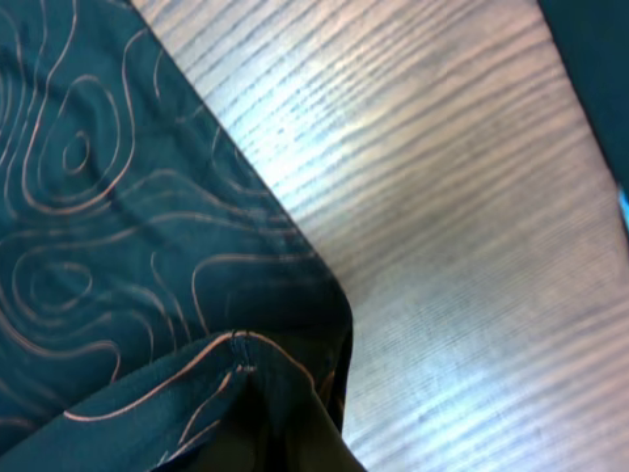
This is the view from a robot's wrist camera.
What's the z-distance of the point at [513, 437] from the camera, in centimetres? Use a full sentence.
Relative to the camera, the point at [513, 437] sits at a depth of 26.1 centimetres.

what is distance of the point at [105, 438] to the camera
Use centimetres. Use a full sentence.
Relative to the camera, the point at [105, 438] sits at a depth of 27.2 centimetres.

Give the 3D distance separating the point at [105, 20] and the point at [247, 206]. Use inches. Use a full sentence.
The point at [105, 20] and the point at [247, 206] are 5.3 inches apart.

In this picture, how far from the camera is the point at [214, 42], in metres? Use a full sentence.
The depth of the point at [214, 42] is 0.231 metres.

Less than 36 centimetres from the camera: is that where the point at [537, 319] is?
Yes

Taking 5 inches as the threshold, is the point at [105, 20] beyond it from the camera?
Yes

